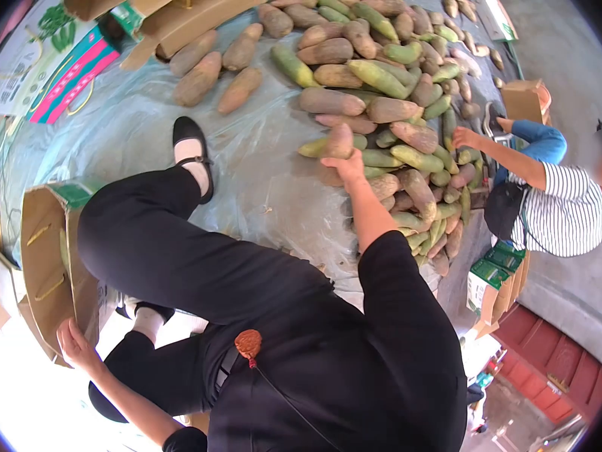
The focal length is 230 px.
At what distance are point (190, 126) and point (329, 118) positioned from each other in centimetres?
37.8

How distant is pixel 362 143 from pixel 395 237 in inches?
14.28

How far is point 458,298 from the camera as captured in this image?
1.11m

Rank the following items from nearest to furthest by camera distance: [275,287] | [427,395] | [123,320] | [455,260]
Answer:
[427,395]
[275,287]
[123,320]
[455,260]

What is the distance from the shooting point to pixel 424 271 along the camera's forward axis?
3.086ft

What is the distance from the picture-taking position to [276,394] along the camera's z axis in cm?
18.0

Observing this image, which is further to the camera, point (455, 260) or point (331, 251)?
point (455, 260)

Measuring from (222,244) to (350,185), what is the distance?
0.30 meters

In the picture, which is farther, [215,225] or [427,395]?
[215,225]

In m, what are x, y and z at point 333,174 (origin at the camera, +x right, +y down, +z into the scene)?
(0.079, -0.125, 0.554)

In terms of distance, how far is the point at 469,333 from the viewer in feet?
4.89

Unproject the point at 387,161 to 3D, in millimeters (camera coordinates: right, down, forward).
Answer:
(266, -197, 652)

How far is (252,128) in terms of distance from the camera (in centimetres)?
58.5

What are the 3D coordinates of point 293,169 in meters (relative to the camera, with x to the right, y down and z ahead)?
(-0.020, -0.158, 0.636)

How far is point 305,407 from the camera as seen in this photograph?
0.15m

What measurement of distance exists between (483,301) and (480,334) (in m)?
1.03

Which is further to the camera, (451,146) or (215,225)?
(451,146)

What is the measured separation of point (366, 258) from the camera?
0.35 meters

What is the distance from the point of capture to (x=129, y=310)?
55.5cm

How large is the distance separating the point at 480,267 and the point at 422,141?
37.46 inches

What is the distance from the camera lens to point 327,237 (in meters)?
0.74

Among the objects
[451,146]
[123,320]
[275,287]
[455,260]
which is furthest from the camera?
[455,260]

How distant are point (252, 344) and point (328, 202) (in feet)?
1.73
